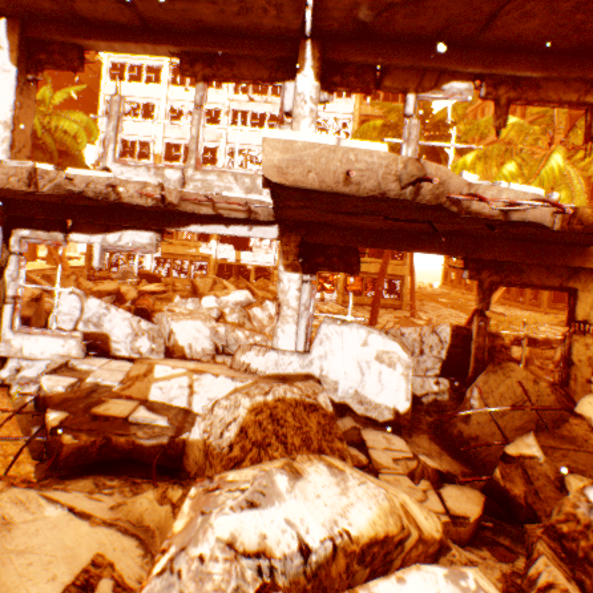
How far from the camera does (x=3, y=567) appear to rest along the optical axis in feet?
8.39

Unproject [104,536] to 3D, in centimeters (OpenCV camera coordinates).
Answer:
(-135, 165, 311)

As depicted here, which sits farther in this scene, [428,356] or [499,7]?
[428,356]

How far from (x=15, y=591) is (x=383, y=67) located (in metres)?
7.51

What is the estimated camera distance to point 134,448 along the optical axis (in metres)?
4.94

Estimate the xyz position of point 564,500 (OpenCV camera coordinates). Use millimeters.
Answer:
(1586, 1192, 2812)

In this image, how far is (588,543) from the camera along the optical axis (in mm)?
2650

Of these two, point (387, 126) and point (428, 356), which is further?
point (387, 126)

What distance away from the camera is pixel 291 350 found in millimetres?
7000

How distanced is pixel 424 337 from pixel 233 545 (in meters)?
6.87

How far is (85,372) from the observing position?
671 cm

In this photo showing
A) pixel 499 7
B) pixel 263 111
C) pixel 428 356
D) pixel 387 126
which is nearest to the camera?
pixel 499 7

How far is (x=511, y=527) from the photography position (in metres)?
4.90

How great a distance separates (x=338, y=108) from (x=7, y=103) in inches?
1129

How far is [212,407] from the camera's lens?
4812 millimetres

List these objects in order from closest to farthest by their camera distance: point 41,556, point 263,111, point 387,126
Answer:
point 41,556 < point 387,126 < point 263,111

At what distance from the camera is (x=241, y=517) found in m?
1.99

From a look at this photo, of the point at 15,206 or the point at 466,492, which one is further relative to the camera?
the point at 15,206

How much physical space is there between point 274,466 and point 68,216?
619 centimetres

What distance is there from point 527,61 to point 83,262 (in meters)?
49.0

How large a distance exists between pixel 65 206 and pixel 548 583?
730 cm

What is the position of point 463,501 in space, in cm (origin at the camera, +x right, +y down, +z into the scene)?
(156, 191, 441)

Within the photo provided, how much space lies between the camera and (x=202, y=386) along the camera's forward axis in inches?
242
